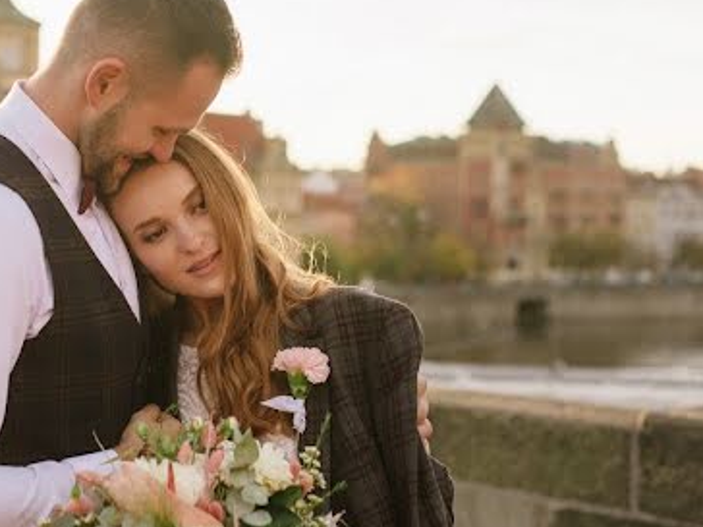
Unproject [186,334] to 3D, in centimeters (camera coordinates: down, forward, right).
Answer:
(11, 257, -26)

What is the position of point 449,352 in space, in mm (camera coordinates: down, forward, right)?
(3141, 58634, 3434)

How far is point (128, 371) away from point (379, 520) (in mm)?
445

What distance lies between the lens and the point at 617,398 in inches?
1150

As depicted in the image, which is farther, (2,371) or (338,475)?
(338,475)

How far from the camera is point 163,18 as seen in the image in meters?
2.30

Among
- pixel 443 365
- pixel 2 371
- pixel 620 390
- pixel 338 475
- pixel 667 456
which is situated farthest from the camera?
pixel 443 365

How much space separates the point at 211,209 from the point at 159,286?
0.55 ft

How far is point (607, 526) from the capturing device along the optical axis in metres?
4.86

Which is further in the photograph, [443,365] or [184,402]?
[443,365]

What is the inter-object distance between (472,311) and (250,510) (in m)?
63.8

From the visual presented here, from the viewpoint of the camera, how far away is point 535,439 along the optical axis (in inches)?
200

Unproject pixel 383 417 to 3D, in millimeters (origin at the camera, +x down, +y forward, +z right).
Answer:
(234, 2503, 47)

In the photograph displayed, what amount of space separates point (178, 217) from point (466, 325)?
62.8 m

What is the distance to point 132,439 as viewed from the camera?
2.23 meters

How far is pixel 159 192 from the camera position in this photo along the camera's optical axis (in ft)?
7.91

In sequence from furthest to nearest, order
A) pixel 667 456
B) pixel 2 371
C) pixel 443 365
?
pixel 443 365
pixel 667 456
pixel 2 371

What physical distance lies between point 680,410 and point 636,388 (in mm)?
33584

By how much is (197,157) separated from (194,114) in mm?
120

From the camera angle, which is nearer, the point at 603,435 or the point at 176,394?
the point at 176,394

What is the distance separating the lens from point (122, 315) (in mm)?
2328

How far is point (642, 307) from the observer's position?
75.5 meters

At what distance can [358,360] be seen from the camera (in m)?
2.51
